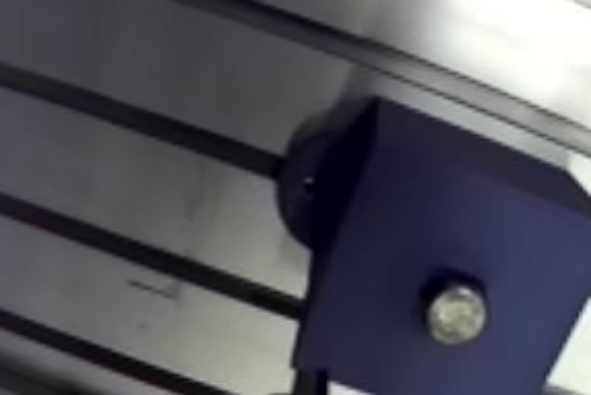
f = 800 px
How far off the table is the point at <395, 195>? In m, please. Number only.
0.071
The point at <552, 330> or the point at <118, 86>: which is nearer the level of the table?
point at <118, 86>
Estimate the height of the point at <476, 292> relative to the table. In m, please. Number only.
0.077
